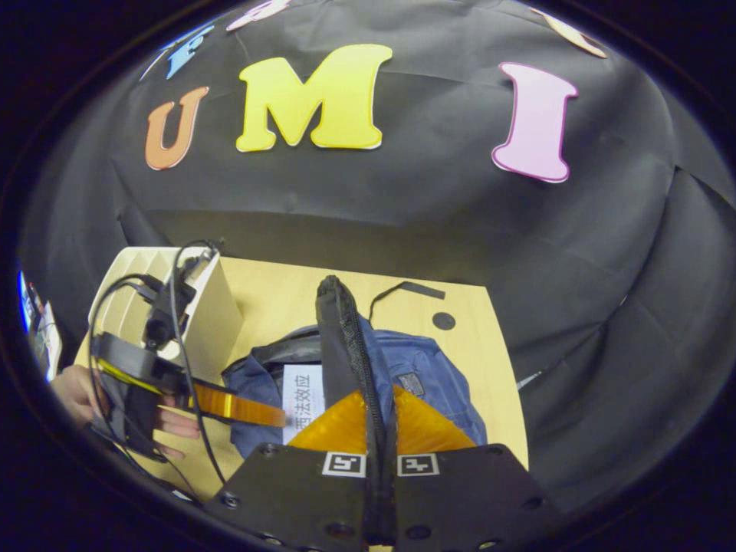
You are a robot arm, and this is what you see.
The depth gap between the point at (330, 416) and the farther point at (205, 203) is 0.508 m.
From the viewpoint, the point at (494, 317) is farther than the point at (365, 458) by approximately 0.499 m.
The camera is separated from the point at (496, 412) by 0.350 m.
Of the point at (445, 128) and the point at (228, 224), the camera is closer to the point at (445, 128).
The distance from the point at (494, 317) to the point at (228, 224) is 0.775 m.
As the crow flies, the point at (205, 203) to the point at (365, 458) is 0.790 m.
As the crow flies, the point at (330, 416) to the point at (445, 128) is 0.527 m.
